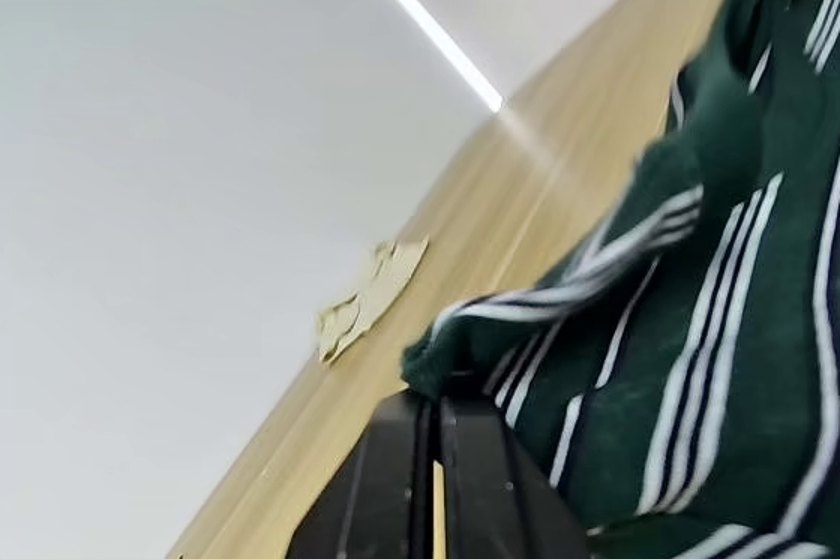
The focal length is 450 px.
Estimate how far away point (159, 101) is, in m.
0.61
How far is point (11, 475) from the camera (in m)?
0.49
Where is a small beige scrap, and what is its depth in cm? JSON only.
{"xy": [348, 318], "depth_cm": 66.6}
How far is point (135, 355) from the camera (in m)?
0.57
